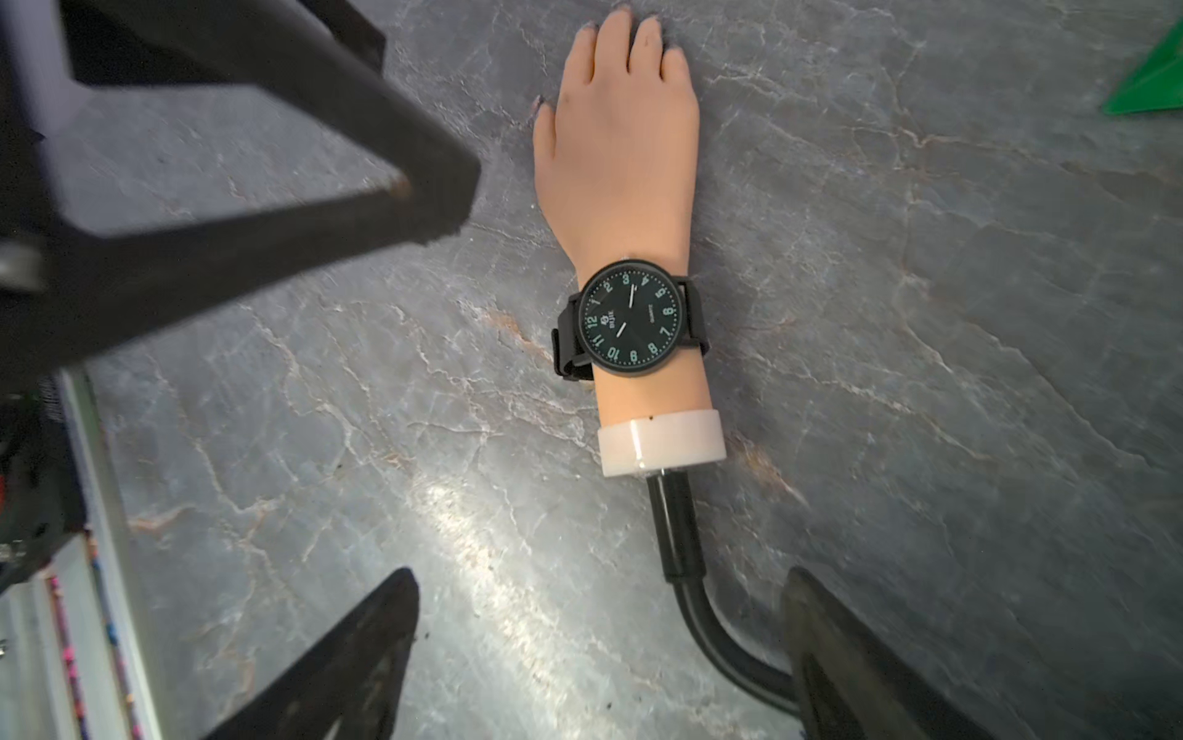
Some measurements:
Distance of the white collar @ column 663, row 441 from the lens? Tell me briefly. From the viewpoint of this photo, the white collar @ column 663, row 441 is 14.2 centimetres away.
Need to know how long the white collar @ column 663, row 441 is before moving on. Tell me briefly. The length of the white collar @ column 663, row 441 is about 4.4 centimetres.
